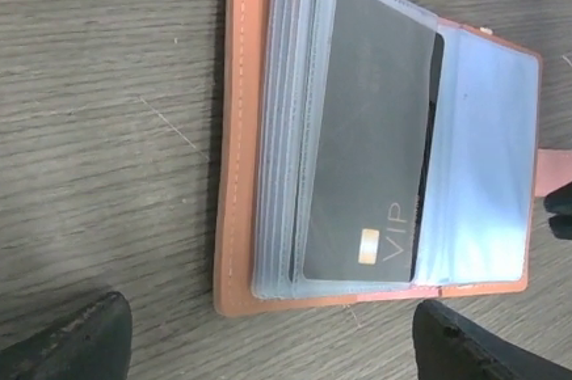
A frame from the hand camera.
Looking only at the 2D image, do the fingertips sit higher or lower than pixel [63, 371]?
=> Higher.
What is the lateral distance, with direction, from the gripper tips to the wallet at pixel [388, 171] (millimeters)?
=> Right: 37 millimeters.
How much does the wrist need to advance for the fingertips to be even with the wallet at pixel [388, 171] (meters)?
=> Approx. 0.051 meters.
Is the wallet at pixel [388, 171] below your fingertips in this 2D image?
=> No.
